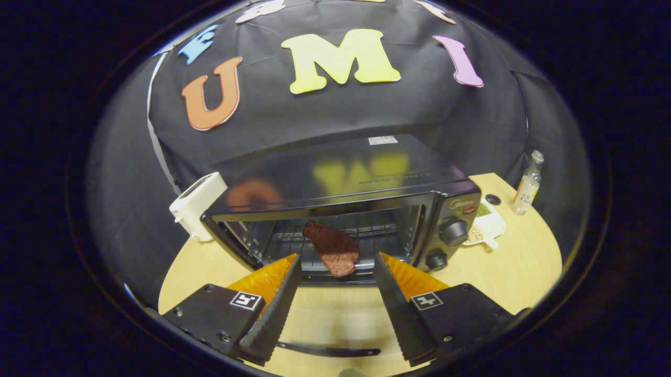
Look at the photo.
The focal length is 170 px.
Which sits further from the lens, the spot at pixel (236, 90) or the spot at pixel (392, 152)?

the spot at pixel (236, 90)

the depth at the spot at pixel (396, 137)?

11.5 inches

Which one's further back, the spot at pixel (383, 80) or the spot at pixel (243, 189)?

the spot at pixel (383, 80)

